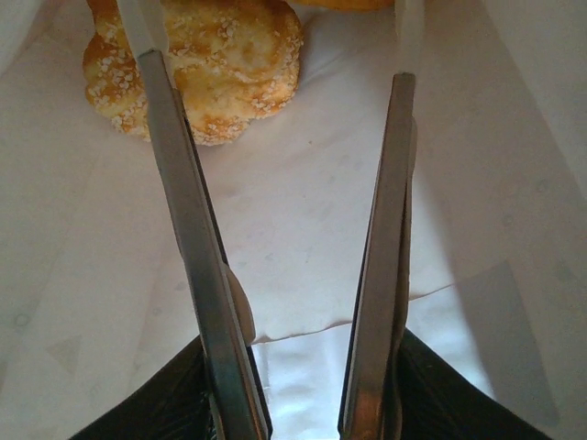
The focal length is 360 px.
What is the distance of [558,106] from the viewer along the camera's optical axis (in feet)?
0.63

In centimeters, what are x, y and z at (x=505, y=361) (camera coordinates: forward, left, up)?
(21.4, -12.8, -8.4)

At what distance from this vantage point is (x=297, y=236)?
27.8 cm

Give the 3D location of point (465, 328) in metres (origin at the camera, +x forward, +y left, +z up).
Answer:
(0.223, -0.107, -0.066)

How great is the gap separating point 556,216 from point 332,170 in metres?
0.14

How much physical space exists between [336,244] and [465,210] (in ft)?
0.29

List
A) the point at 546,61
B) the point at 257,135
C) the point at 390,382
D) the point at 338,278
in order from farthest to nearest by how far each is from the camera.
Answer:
the point at 257,135, the point at 338,278, the point at 546,61, the point at 390,382

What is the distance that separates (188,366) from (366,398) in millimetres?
36

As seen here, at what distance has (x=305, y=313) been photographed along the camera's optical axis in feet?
0.92

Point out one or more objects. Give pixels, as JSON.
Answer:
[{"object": "round bun", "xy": [197, 64]}]

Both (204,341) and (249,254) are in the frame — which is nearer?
(204,341)

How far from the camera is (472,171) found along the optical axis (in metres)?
0.21

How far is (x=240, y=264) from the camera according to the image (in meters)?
0.31

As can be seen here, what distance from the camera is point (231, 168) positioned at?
301mm

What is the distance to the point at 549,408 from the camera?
8.12 inches

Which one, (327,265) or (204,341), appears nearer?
(204,341)

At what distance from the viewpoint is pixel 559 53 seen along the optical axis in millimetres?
189

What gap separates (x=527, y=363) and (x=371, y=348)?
18.9cm
